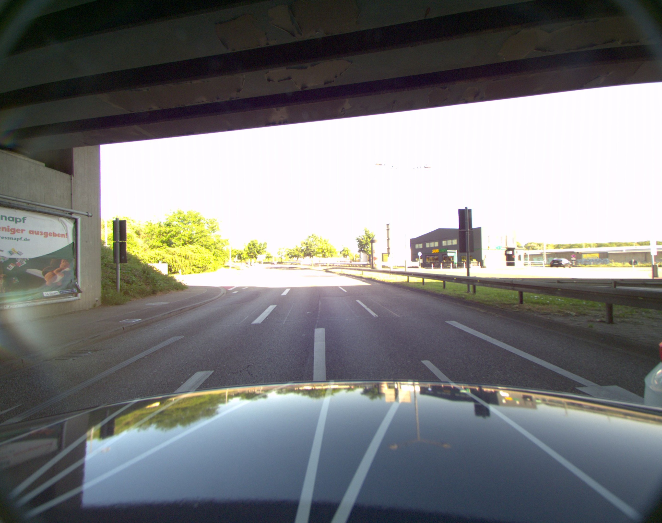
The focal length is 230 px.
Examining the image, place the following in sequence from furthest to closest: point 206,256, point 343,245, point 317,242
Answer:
point 343,245 → point 317,242 → point 206,256

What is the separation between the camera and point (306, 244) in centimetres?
5917

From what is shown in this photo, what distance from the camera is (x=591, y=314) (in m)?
6.00

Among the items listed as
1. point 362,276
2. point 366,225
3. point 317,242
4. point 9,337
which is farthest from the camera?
point 317,242

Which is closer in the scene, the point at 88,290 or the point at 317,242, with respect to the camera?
the point at 88,290

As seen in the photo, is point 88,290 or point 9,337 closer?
point 9,337

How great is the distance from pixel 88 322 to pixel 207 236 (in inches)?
1979

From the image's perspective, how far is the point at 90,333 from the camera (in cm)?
577

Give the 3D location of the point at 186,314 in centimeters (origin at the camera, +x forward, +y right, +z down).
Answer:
(871, -545, 190)

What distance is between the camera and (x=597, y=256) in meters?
64.4

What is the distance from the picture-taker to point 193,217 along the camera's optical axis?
52.7 meters

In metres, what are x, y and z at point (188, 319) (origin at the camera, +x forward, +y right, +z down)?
(7.91, -4.89, 1.87)

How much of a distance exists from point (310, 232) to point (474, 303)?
185ft

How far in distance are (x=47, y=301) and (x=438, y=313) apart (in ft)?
37.6

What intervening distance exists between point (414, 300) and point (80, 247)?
1221 cm

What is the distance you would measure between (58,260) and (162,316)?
11.0ft

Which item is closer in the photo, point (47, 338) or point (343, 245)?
point (47, 338)

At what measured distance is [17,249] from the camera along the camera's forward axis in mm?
6181

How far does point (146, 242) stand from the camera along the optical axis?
5092 centimetres

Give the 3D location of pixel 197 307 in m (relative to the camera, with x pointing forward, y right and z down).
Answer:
(9.69, -5.64, 1.80)

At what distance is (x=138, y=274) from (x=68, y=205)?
6.79m

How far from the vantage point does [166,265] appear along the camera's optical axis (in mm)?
40579

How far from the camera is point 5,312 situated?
5.90 m
